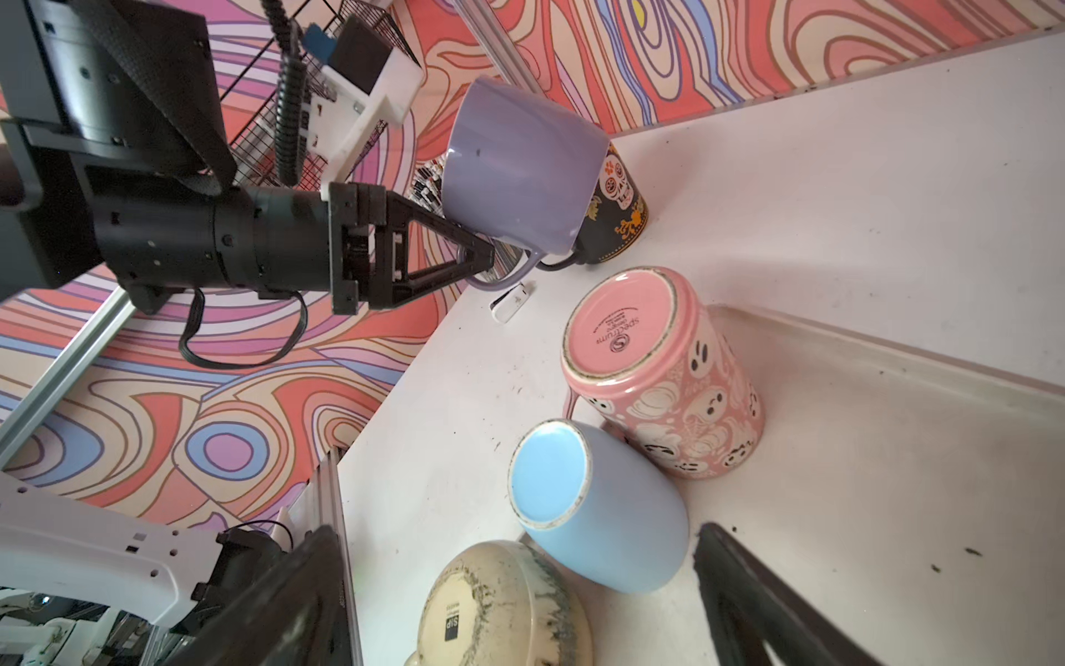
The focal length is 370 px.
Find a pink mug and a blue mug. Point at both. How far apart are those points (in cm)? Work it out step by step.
Pink mug: pixel (649, 362), depth ~ 18.3 cm
Blue mug: pixel (601, 509), depth ~ 18.9 cm
Offset in the image plane ~ 7.4 cm
Depth offset = 18.9 - 18.3 = 0.6 cm
Straight-line distance = sqrt(offset in the image plane**2 + depth offset**2) = sqrt(7.4**2 + 0.6**2) = 7.4 cm
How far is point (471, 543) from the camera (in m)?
0.359
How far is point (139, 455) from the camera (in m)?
0.581
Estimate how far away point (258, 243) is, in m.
0.201
